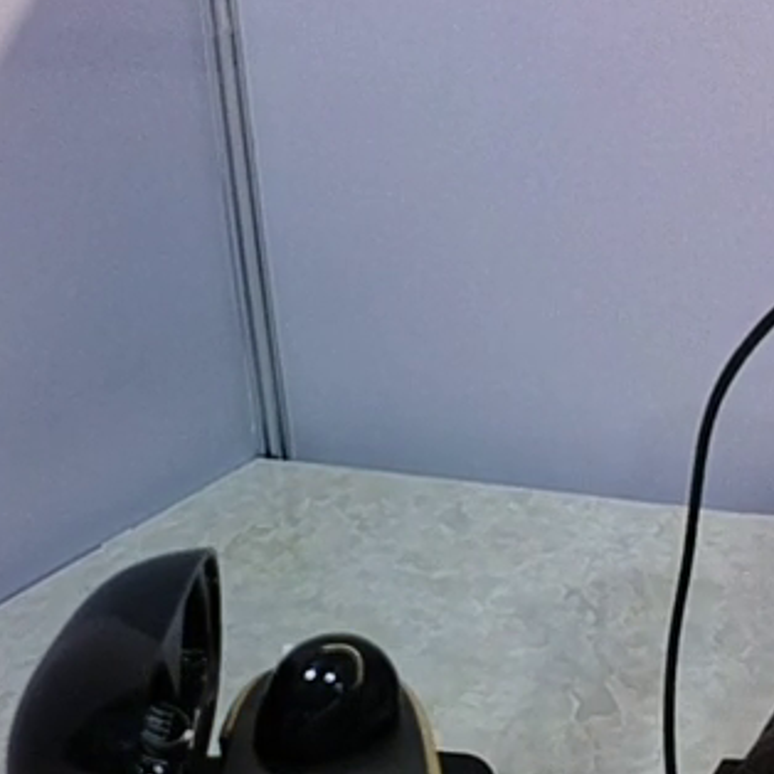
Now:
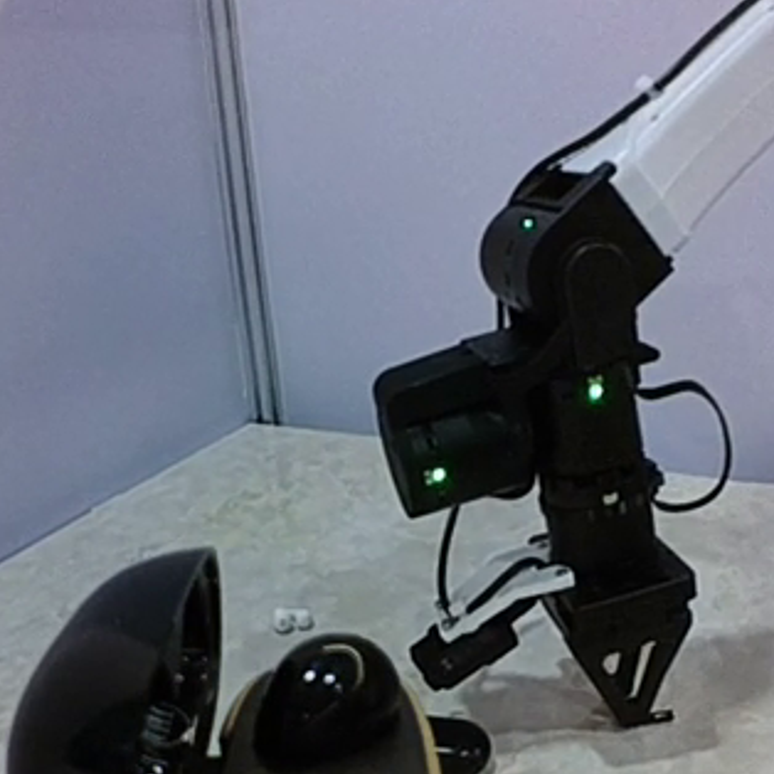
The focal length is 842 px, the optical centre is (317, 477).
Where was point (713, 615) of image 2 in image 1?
[715, 647]
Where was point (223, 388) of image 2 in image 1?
[230, 421]
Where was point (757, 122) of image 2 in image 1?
moved
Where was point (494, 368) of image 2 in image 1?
moved
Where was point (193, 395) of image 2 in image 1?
[202, 430]
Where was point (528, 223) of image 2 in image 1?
moved
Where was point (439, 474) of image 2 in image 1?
moved
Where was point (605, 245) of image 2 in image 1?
moved
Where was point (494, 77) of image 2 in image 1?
[497, 114]
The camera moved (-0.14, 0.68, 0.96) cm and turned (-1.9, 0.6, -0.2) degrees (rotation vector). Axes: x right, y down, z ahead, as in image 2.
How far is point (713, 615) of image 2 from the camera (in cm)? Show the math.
Match in image 1: (715, 647)
Lens distortion: too large to triangulate
Depth ≈ 53.0 cm
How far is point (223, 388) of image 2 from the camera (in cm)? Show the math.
Match in image 1: (230, 421)
Lens distortion: small
Without the rotation = (230, 421) rotated by (1.9, -0.6, 0.2) degrees = (221, 392)
Parallax in y = 392 - 388 = 4 px, too small to triangulate
Depth ≈ 99.9 cm
